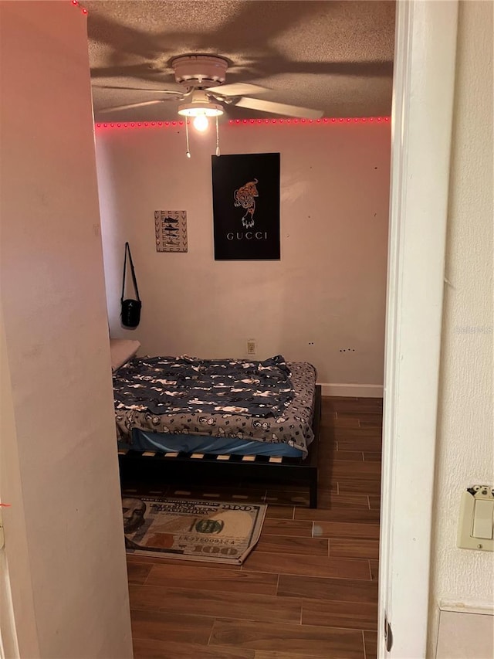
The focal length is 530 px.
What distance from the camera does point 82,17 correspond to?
156 centimetres

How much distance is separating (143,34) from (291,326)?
3056 mm

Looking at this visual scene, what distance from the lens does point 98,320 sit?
1691mm

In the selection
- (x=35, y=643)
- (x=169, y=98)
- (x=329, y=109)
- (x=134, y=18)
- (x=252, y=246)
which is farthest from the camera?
(x=252, y=246)

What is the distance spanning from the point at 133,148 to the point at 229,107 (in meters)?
1.27

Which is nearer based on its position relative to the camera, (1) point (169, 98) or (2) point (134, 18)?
(2) point (134, 18)

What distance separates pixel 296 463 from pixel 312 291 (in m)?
2.14

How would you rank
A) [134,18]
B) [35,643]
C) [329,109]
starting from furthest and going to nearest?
[329,109] > [134,18] > [35,643]

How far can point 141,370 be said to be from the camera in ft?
14.4

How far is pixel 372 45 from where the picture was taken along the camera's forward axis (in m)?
2.56

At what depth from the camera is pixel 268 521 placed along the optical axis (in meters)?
3.09

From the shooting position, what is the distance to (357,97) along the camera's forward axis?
375cm

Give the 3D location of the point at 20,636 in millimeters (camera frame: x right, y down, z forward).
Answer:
(-530, 719, 1248)

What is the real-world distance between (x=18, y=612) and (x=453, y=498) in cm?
101

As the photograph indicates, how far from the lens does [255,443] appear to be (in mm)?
3273

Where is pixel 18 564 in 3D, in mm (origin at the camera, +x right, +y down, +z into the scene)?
(-536, 549, 1249)

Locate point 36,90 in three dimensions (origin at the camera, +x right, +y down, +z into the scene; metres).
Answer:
(-0.53, -0.60, 1.33)

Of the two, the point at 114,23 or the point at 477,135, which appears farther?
the point at 114,23

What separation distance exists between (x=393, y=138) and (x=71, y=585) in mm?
1427

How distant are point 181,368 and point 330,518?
1868 mm

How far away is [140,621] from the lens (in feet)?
7.72

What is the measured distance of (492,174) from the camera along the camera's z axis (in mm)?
858

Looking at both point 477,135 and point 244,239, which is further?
point 244,239
